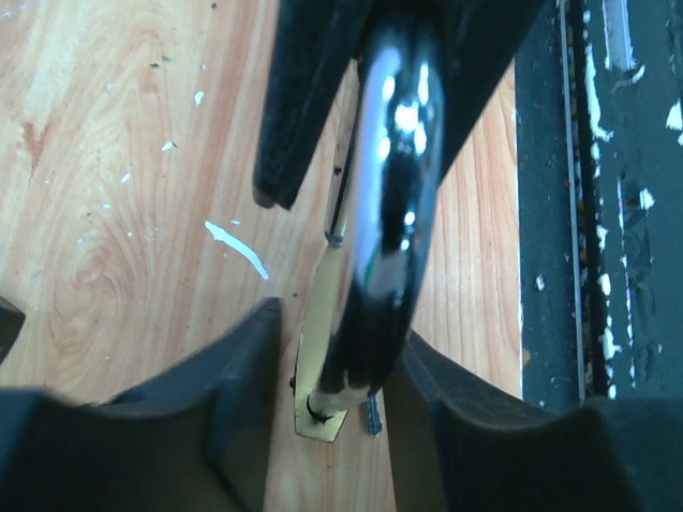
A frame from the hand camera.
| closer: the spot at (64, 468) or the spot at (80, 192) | The spot at (64, 468). |
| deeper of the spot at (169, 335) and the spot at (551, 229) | The spot at (551, 229). |
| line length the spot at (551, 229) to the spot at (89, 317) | 0.187 m. |
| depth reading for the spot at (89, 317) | 0.170 m. |
